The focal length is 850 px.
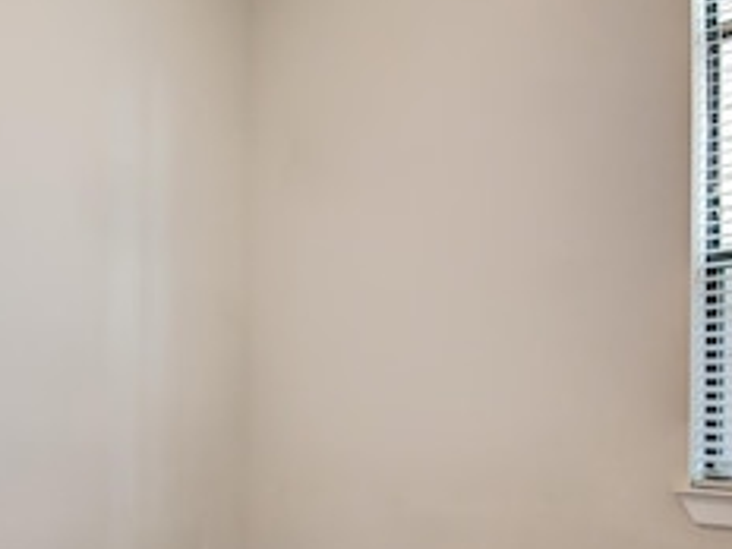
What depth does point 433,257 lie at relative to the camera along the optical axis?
365 cm

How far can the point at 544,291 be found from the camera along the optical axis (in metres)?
3.36

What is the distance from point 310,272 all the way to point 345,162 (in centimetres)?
51

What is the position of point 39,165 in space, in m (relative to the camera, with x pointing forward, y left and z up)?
(3.31, 1.32, 0.45)

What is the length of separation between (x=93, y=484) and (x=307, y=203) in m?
1.63

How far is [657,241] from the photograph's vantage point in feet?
10.3

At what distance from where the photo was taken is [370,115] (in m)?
3.91

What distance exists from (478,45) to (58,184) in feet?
5.63

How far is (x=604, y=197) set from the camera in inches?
129

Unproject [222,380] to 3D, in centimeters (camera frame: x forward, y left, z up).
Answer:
(407, 71, -51)

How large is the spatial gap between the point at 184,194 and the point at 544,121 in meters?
1.55

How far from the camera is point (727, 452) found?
300 centimetres

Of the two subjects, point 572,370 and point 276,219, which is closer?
point 572,370

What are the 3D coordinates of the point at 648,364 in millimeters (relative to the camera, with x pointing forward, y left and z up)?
(3120, -867, -317)

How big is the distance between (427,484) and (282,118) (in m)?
1.86

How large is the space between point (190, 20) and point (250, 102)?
1.63 feet

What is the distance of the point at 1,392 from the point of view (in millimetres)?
3058

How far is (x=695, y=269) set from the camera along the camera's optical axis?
10.1ft

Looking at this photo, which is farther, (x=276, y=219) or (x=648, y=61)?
(x=276, y=219)

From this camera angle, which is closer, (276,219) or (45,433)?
(45,433)

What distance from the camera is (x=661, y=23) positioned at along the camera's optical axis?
3.22m
